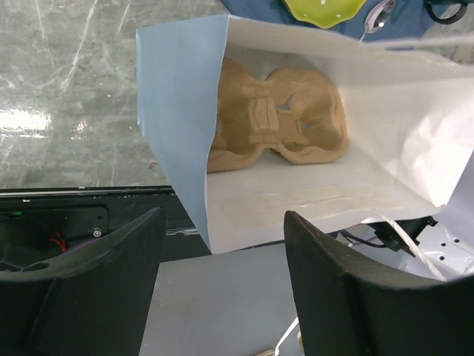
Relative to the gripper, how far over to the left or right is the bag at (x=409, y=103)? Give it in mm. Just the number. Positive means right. +161
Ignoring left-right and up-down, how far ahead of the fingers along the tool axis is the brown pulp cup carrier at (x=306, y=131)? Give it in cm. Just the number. 16.0
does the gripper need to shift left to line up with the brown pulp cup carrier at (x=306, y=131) No.
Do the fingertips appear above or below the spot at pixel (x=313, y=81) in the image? Below.
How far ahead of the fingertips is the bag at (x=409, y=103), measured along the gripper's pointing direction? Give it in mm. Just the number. 139
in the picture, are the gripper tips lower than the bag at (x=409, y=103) Yes.
